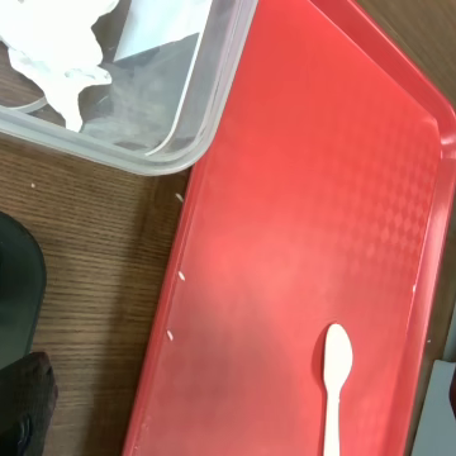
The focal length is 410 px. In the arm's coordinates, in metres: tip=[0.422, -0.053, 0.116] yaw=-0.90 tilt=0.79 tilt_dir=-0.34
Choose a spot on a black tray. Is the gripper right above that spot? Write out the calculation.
Black tray: at (6, 279)
Going straight down, the gripper lands at: (76, 283)
Error right in the image ≈ -0.030 m
Error up in the image ≈ 0.007 m
Image right, in the arm's axes = (cos(yaw), sin(yaw)) = (cos(-0.90), sin(-0.90)) = (0.622, -0.783)
Image up, in the arm's axes = (-sin(yaw), cos(yaw)) = (0.783, 0.622)
Move = error right × image right + error up × image up = -0.030 × (0.622, -0.783) + 0.007 × (0.783, 0.622) = (-0.013, 0.028) m
Goal = tip + move = (0.422, -0.053) + (-0.013, 0.028) = (0.409, -0.025) m
Length of the move = √((-0.013)² + 0.028²) = 0.031 m
Lined up (within 0.02 m)? 0.031 ≥ 0.02, so no
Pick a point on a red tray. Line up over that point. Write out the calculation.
Red tray: at (310, 240)
Going straight down, the gripper lands at: (76, 283)
Error right in the image ≈ 0.162 m
Error up in the image ≈ 0.013 m
Image right, in the arm's axes = (cos(yaw), sin(yaw)) = (cos(-0.90), sin(-0.90)) = (0.622, -0.783)
Image up, in the arm's axes = (-sin(yaw), cos(yaw)) = (0.783, 0.622)
Move = error right × image right + error up × image up = 0.162 × (0.622, -0.783) + 0.013 × (0.783, 0.622) = (0.111, -0.119) m
Goal = tip + move = (0.422, -0.053) + (0.111, -0.119) = (0.533, -0.172) m
Length of the move = √(0.111² + (-0.119)²) = 0.163 m
Lined up to begin with (within 0.02 m)? 0.163 ≥ 0.02, so no
